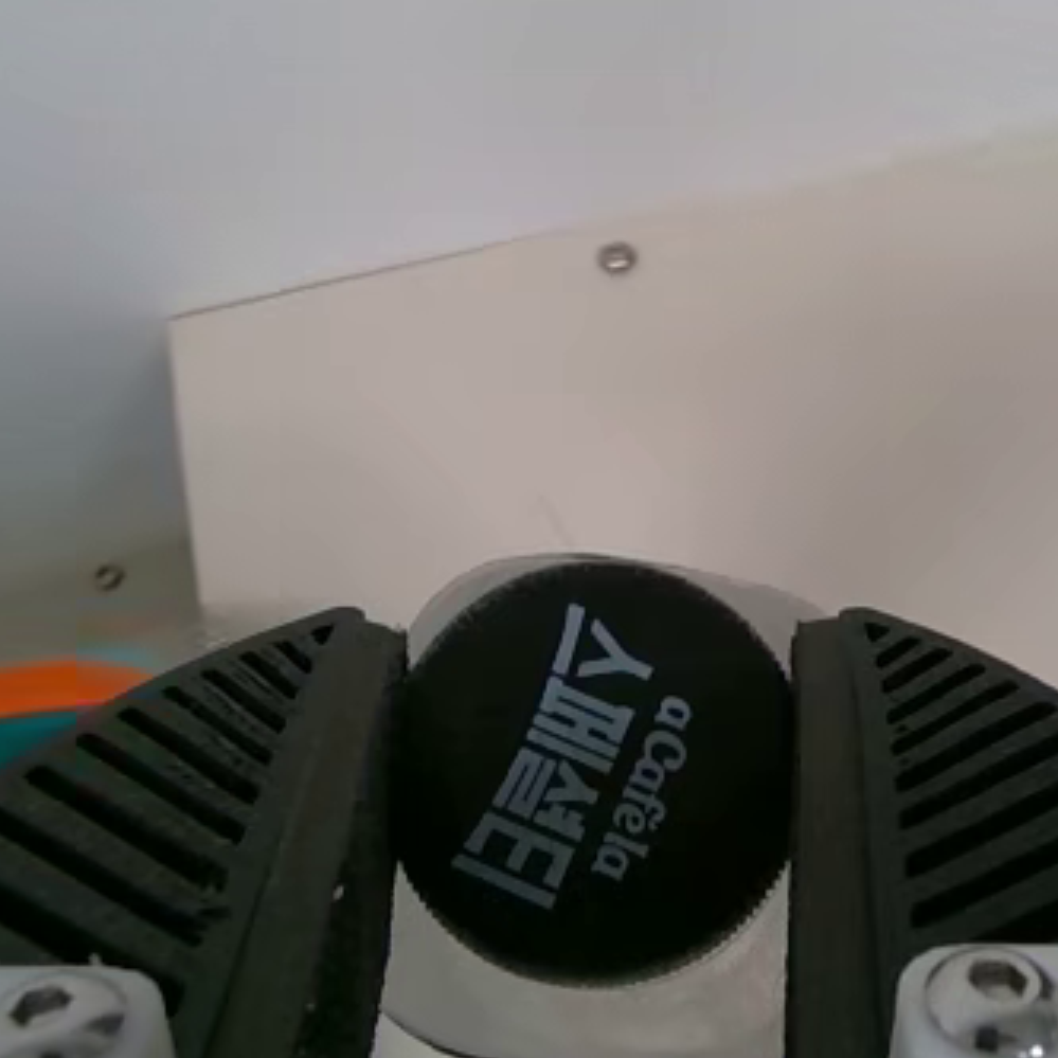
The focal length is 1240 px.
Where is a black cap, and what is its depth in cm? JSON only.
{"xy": [592, 802], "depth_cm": 10.9}
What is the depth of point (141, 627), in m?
0.565
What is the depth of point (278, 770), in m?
0.098
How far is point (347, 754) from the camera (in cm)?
10.0
